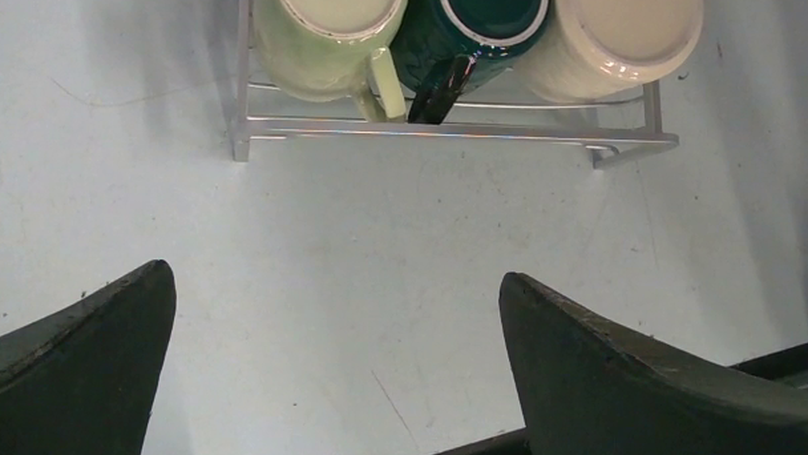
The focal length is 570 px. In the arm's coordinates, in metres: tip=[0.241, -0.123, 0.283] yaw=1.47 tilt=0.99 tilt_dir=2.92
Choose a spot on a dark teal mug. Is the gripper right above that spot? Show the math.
Dark teal mug: at (475, 20)
Where the gripper would land: (271, 277)
Error right in the image ≈ 0.106 m
Error up in the image ≈ 0.145 m
Image right, in the arm's axes = (cos(yaw), sin(yaw)) = (cos(1.47), sin(1.47)) = (0.101, 0.995)
Image up, in the arm's axes = (-sin(yaw), cos(yaw)) = (-0.995, 0.101)
Move = error right × image right + error up × image up = 0.106 × (0.101, 0.995) + 0.145 × (-0.995, 0.101) = (-0.134, 0.120) m
New position = tip + move = (0.241, -0.123) + (-0.134, 0.120) = (0.107, -0.003) m
Distance to move = √((-0.134)² + 0.120²) = 0.180 m
Lined up (within 0.02 m)? 0.180 ≥ 0.02, so no
